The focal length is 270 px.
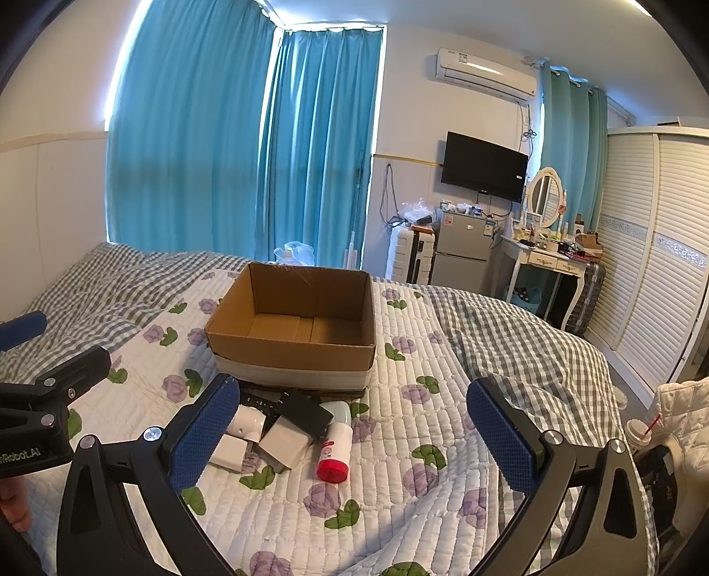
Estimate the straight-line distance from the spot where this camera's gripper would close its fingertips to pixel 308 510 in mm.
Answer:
213

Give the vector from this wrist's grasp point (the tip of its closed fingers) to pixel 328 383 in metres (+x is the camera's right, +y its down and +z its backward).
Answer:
(-0.035, 0.074, -0.211)

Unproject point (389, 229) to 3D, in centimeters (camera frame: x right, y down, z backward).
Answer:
(27.8, -54.4, -213.1)

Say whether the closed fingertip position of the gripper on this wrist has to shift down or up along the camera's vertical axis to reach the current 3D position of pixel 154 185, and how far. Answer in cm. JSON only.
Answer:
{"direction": "up", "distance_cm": 57.1}

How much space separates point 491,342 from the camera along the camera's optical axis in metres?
0.481

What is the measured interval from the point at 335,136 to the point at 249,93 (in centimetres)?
79.6

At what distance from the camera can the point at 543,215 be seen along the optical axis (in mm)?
1785

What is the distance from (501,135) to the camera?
1.688 meters

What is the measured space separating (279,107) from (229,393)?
2.469 meters

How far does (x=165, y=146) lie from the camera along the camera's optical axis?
0.935 metres

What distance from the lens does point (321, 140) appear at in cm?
196.4

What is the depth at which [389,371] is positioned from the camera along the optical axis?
41.3 centimetres

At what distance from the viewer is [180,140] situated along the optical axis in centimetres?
101.4

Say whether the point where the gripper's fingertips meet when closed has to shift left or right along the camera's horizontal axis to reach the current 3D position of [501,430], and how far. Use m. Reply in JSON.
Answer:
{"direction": "right", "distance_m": 0.048}

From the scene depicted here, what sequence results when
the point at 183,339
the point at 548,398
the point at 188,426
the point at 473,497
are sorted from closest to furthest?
the point at 188,426
the point at 473,497
the point at 548,398
the point at 183,339

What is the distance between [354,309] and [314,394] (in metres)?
0.185

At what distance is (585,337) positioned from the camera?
5.702 feet

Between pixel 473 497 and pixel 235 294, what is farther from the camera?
pixel 235 294

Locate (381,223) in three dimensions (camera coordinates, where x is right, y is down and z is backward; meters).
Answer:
(0.218, -0.589, -2.125)

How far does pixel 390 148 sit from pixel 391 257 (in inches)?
34.51

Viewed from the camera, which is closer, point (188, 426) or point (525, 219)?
point (188, 426)

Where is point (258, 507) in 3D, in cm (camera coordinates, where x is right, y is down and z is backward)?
(-10.2, 22.1, -21.2)

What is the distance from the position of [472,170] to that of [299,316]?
6.350 ft

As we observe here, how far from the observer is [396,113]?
70.02 inches

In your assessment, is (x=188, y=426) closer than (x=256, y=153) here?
Yes

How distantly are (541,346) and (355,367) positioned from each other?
13.68 inches

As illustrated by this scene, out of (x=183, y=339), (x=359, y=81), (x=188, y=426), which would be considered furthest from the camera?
(x=359, y=81)
